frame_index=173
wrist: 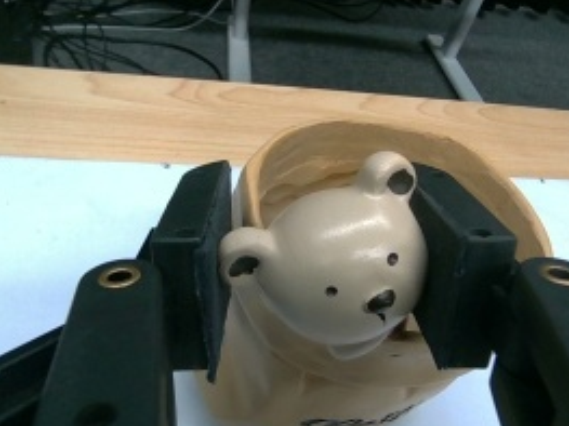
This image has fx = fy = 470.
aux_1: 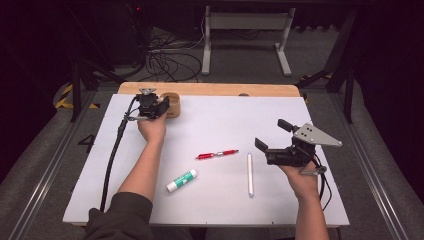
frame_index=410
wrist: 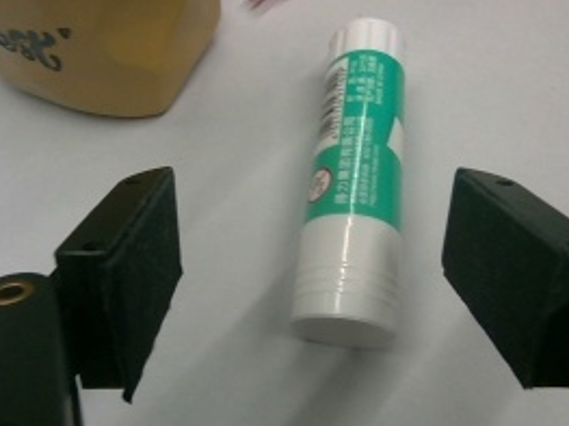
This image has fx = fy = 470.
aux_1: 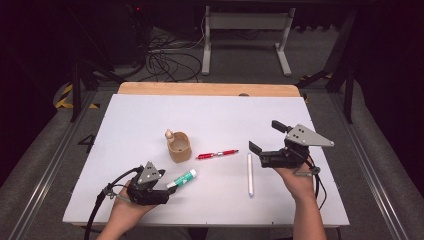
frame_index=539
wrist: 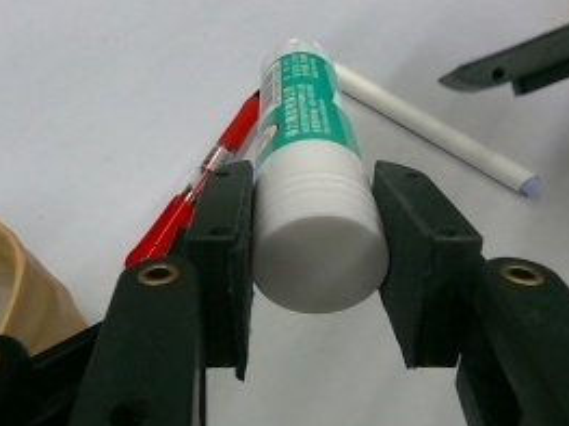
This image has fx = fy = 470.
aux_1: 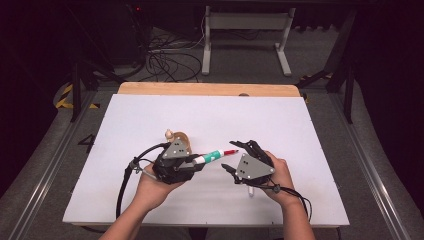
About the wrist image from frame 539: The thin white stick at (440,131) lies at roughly 0.26 metres from the camera.
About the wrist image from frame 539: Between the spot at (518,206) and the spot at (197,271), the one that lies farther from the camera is the spot at (518,206).
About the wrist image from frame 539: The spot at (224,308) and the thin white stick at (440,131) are 0.21 metres apart.
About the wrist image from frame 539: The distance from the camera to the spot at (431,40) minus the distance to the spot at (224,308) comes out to 0.24 metres.
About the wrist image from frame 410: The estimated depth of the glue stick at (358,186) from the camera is 0.12 metres.
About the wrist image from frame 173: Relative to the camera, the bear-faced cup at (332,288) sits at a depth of 0.08 metres.
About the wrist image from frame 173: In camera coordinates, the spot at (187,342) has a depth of 0.08 metres.
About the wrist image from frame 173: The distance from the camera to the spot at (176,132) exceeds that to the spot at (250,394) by 0.15 metres.
